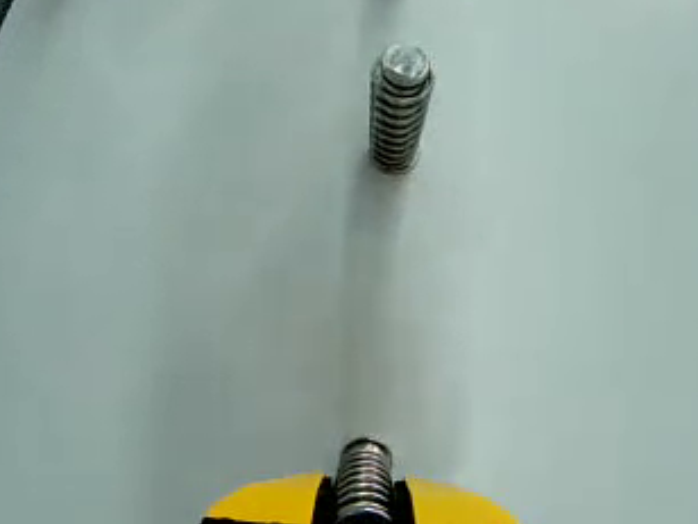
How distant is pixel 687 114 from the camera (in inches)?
6.38

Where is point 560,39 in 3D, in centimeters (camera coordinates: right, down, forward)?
(8.7, -9.1, 16.9)

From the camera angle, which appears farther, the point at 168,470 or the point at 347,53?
the point at 347,53

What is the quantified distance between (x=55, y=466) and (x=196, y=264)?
3.93 inches

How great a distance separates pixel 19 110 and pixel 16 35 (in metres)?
0.05

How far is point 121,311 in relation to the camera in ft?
0.52

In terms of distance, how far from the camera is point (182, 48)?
17.3 cm

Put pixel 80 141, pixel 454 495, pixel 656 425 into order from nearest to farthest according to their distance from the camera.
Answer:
pixel 454 495 → pixel 656 425 → pixel 80 141

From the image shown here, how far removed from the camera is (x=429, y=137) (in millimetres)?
163

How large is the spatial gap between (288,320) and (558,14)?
0.541 ft

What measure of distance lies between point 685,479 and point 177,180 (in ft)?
0.74

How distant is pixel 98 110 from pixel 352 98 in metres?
0.10

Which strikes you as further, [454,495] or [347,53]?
[347,53]

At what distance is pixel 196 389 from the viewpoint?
0.501 feet

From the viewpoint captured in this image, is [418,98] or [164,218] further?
[164,218]

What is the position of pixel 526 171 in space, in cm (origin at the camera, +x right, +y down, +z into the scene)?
(6.3, -3.2, 16.0)

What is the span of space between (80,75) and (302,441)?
0.569ft

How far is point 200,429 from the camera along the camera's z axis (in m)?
0.15

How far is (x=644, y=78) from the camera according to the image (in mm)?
165

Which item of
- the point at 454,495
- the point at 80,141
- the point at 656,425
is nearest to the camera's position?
the point at 454,495

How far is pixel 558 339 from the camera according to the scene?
0.15 metres

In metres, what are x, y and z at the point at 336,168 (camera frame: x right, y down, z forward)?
(-0.004, -0.032, 0.163)

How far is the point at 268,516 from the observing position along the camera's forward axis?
8.5 centimetres
